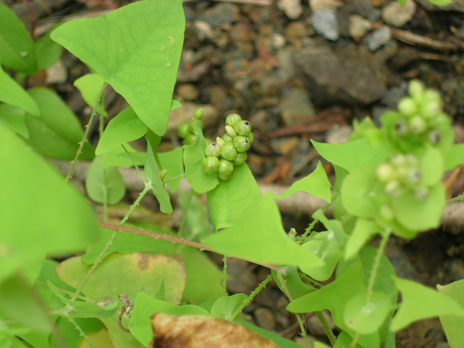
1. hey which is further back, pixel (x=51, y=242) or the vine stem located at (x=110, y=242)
the vine stem located at (x=110, y=242)
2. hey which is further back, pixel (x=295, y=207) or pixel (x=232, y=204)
pixel (x=295, y=207)
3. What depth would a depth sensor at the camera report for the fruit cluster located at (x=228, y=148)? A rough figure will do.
13 cm
